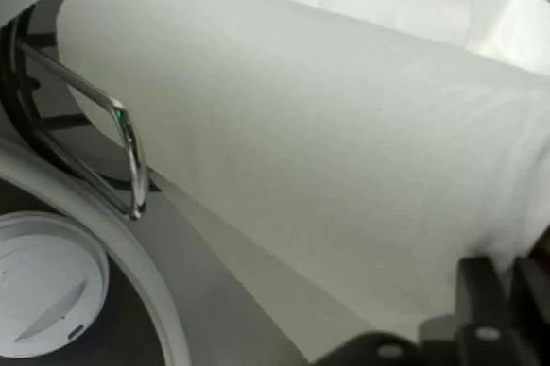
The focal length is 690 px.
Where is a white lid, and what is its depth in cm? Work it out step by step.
Position in the image: (22, 279)
Endpoints: (22, 212), (22, 357)
Span in pixels = 357 - 212 = 145 px
Real span ≈ 8.8 cm
Depth = focal length · real span / span in pixels = 690 · 8.8 / 145 = 41.9 cm
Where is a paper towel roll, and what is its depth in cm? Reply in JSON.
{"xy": [458, 140], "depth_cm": 17.0}
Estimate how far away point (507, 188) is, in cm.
16.1
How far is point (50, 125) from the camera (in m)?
0.385
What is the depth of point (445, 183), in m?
0.168
